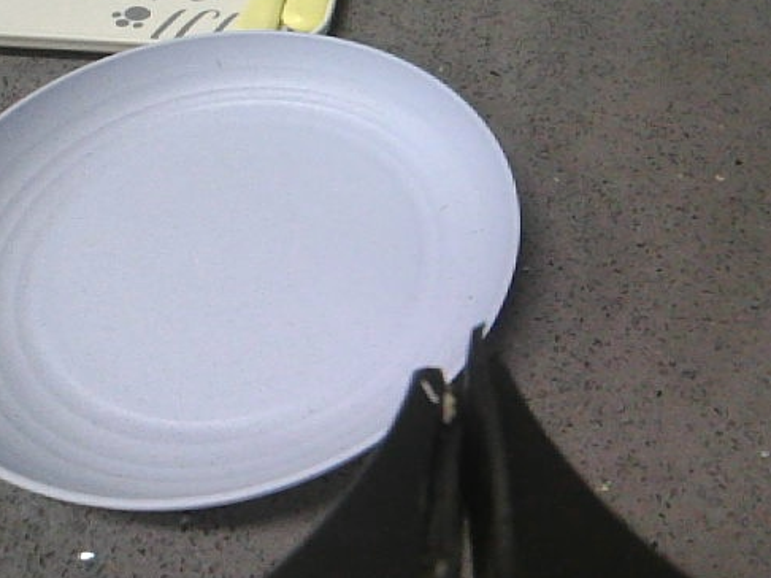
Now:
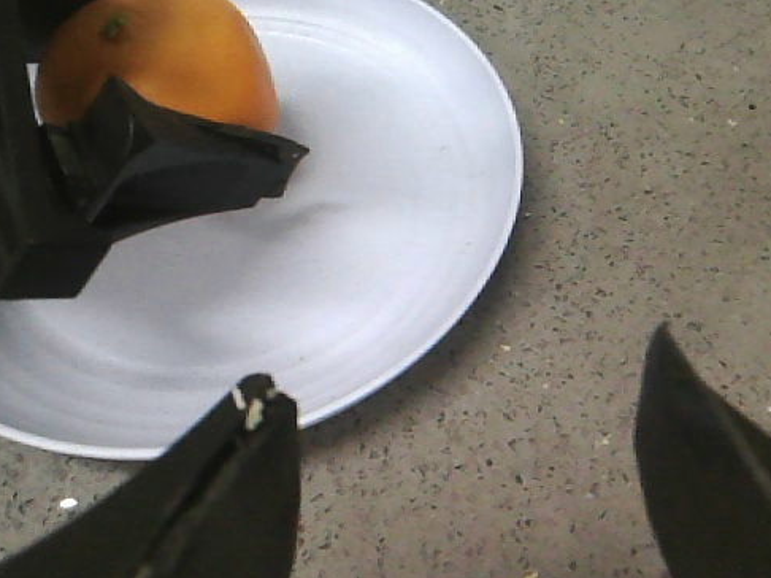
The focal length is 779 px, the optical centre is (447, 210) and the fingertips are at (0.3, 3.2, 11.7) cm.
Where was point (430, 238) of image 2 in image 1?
[433, 293]
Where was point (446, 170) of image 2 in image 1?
[447, 228]
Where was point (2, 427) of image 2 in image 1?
[28, 481]
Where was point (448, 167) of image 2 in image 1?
[449, 225]
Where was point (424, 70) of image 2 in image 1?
[424, 134]
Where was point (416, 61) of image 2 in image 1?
[416, 125]
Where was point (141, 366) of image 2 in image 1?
[157, 421]
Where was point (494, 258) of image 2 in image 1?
[495, 311]
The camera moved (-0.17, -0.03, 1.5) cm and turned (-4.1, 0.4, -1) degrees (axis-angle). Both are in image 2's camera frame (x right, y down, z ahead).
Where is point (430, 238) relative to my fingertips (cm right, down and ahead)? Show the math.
Match in image 1: (433, 293)
Lens distortion: small
Without the rotation = (433, 293) rotated by (4.1, -0.4, 1) degrees = (427, 237)
Parallax in x = 427 - 430 = -3 px, too small to triangulate
Estimated depth: about 28.8 cm
Right of the camera = (x - centre x) * depth / focal length = (430 - 447) * 28.8 / 779 = -0.6 cm
Down from the camera = (y - centre y) * depth / focal length = (238 - 210) * 28.8 / 779 = 1.0 cm
Offset = (right, down, depth) - fingertips = (-0.6, 1.0, 28.8) - (0.3, 3.2, 11.7) = (-0.9, -2.2, 17.1) cm
If I closed now, would that point be between the fingertips? no
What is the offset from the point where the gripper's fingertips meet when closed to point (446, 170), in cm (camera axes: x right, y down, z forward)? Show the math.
Match in image 1: (447, 228)
Lens distortion: small
Without the rotation = (447, 228) rotated by (4.1, -0.4, 1) degrees = (442, 172)
Parallax in x = 442 - 446 = -4 px, too small to triangulate
Estimated depth: about 30.6 cm
Right of the camera = (x - centre x) * depth / focal length = (446 - 447) * 30.6 / 779 = 0.0 cm
Down from the camera = (y - centre y) * depth / focal length = (170 - 210) * 30.6 / 779 = -1.6 cm
Offset = (right, down, depth) - fingertips = (0.0, -1.6, 30.6) - (0.3, 3.2, 11.7) = (-0.3, -4.8, 18.9) cm
If I closed now, would that point be between the fingertips? no
